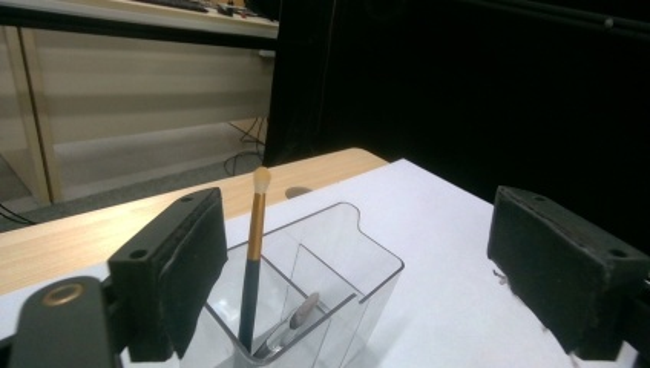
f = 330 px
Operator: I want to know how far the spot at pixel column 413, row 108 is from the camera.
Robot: ~46.2 in
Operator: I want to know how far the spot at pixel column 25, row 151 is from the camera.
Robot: ~45.2 in
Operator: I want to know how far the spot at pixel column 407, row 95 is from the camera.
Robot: ~46.5 in
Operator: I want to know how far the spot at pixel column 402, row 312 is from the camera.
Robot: ~11.8 in
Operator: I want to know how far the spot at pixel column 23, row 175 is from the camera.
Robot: ~48.9 in
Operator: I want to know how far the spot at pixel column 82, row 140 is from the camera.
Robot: ~48.6 in
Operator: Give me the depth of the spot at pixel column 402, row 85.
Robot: ~46.6 in
